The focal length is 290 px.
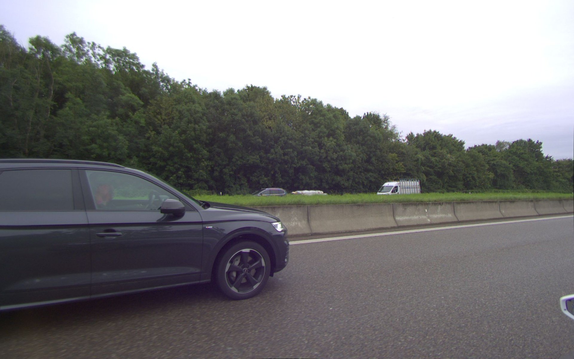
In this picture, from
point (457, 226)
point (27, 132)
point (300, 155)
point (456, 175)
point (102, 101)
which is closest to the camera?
point (457, 226)

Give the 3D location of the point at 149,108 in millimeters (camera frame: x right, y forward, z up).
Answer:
(-16253, 34259, 8168)

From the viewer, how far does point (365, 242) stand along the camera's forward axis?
23.2ft

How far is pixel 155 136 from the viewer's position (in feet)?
114

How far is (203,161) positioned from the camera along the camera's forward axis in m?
37.4

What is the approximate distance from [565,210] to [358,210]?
50.8 feet

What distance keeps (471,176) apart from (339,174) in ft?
127

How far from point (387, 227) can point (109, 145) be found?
3163 centimetres

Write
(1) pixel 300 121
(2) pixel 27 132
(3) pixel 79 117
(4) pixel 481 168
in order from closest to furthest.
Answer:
(2) pixel 27 132
(3) pixel 79 117
(1) pixel 300 121
(4) pixel 481 168

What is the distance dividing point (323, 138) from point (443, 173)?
105ft

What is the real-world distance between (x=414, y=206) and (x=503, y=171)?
3238 inches

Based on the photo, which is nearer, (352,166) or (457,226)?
(457,226)

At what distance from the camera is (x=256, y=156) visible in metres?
39.1

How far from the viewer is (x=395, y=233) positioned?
8.54 m

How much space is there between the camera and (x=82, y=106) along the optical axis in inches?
1185

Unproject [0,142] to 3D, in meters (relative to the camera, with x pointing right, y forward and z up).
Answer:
(-27.63, 28.19, 3.56)

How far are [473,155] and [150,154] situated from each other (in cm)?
6772

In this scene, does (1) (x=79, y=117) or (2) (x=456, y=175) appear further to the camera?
(2) (x=456, y=175)

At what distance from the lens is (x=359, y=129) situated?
5116cm

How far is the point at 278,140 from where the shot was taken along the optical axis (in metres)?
40.3

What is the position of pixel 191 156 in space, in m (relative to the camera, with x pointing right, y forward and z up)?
(-11.76, 35.32, 2.85)

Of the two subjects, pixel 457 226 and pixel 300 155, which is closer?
pixel 457 226

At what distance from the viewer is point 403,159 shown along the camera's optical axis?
54.0 m
